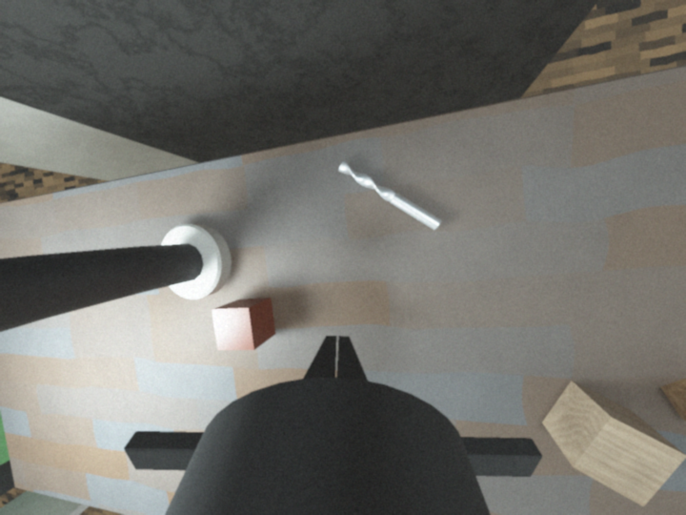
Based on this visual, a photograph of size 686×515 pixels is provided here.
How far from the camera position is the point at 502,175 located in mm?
236

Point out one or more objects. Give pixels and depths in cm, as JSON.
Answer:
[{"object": "cube", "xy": [244, 323], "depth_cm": 26.7}, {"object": "block", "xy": [612, 443], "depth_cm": 19.1}]

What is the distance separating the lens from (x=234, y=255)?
31.4 cm

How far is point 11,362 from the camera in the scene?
17.52 inches

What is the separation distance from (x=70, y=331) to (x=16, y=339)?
135mm

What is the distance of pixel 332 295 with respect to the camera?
287 millimetres

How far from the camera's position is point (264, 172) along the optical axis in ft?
0.966

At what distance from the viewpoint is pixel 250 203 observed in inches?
11.92

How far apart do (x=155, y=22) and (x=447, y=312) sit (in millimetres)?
548

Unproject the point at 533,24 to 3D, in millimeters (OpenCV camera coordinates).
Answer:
(321, -393, 441)

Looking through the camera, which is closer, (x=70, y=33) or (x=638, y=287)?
(x=638, y=287)

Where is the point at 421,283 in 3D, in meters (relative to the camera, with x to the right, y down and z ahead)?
(0.079, 0.026, 0.262)

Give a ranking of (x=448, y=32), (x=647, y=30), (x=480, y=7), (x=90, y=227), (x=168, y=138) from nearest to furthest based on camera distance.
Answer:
(x=90, y=227)
(x=480, y=7)
(x=448, y=32)
(x=168, y=138)
(x=647, y=30)

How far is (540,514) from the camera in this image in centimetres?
25.3

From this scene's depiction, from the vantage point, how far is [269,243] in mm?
301

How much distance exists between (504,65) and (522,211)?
0.510 m

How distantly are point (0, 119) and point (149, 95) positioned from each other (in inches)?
20.21

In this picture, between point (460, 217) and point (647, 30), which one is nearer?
point (460, 217)
